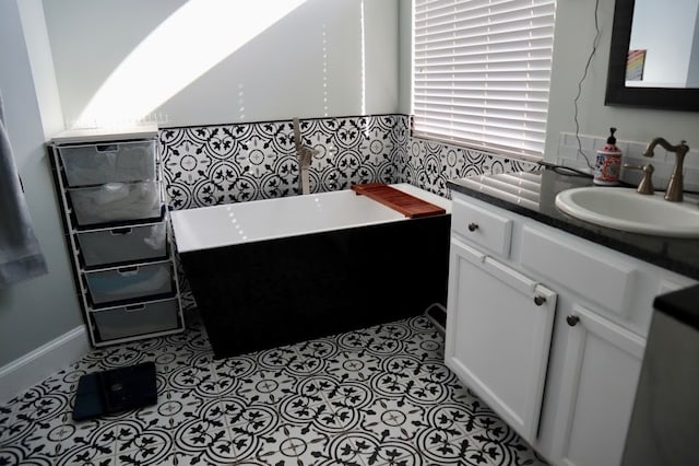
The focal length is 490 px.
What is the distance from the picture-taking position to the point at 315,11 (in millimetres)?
3092

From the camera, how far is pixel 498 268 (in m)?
1.76

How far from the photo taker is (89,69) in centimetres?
268

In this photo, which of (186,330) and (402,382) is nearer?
(402,382)

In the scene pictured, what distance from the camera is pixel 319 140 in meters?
3.27

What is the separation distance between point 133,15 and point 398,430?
2.54m

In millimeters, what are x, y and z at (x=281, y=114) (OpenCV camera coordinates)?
(-441, -765, 3150)

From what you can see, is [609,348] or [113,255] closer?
[609,348]

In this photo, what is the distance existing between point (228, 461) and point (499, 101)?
2072mm

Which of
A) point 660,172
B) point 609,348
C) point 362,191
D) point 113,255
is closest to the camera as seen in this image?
point 609,348

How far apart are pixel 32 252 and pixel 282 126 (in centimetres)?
159

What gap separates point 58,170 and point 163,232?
1.87ft

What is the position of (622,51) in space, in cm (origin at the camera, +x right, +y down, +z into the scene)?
(101, -67, 180)

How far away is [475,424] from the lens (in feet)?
6.68

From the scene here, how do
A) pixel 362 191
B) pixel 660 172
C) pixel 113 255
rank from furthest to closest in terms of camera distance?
pixel 362 191 → pixel 113 255 → pixel 660 172

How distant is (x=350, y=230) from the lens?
8.21 ft

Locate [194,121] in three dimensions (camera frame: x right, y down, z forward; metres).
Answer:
(-0.93, -0.67, 2.94)

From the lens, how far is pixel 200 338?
2773 mm

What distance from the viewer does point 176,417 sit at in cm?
212

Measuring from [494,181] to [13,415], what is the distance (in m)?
2.30

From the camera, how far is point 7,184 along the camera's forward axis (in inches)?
78.5

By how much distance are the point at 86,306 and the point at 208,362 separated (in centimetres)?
72

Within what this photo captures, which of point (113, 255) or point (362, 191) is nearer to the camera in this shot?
point (113, 255)
